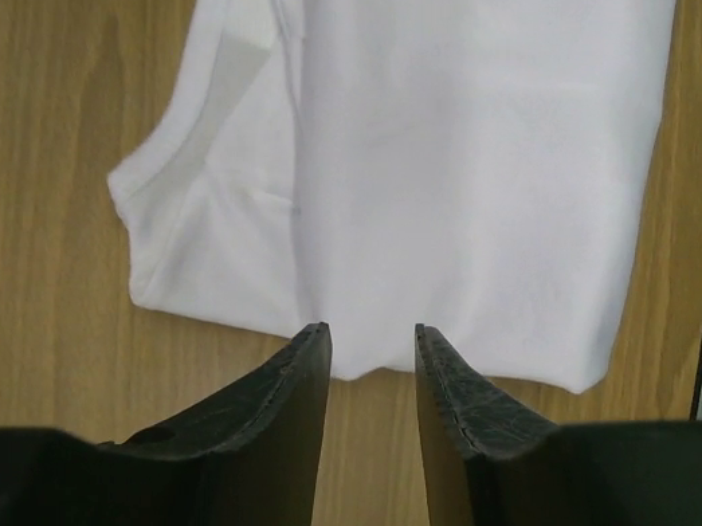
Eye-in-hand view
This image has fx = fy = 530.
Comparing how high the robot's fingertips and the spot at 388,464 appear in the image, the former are higher.
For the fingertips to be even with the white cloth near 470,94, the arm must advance 12.1 cm.
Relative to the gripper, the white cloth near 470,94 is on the right.
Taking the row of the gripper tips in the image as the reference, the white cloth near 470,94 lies above it.
